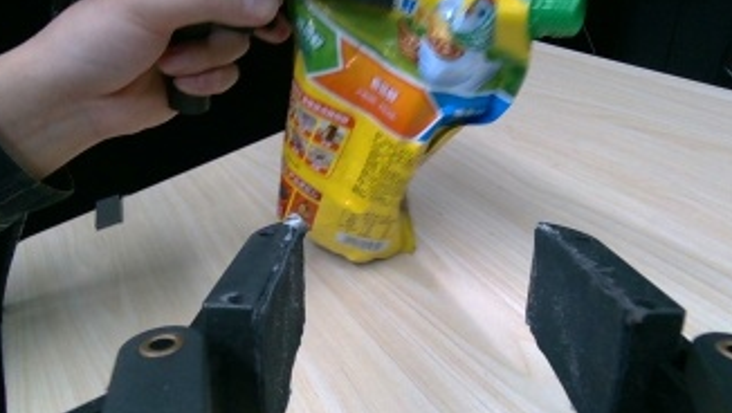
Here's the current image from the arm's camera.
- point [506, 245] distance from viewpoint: 0.320 meters
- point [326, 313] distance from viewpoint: 0.296 meters
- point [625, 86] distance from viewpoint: 0.476 meters
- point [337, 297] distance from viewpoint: 0.304 meters
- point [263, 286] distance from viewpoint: 0.076 meters
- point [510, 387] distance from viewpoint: 0.238 meters
